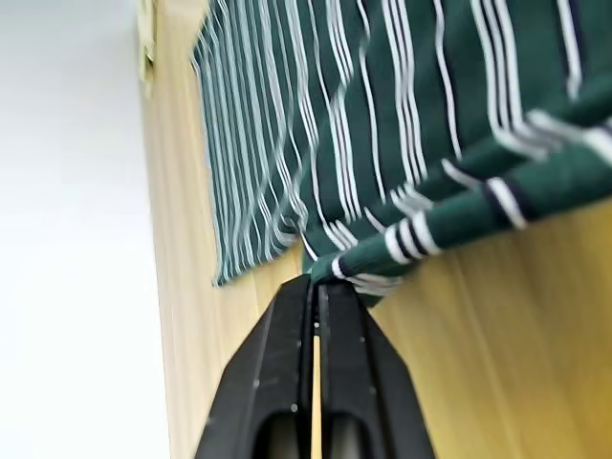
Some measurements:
Input: Depth ordering question: the point at 442,57 in front of the point at 208,236 relative to the camera? (yes/no)
Output: yes
Input: Depth ordering question: the point at 44,363 in front of the point at 422,37 relative to the camera? (yes/no)
Output: no
Input: Depth ordering question: the point at 513,91 in front of the point at 419,59 relative to the camera? (yes/no)
Output: yes
Input: Depth of the point at 229,64 from the viewer?
Output: 303 millimetres
Input: Roughly how far is the point at 419,59 from the point at 442,57 in the actual scene?
Output: 10 millimetres
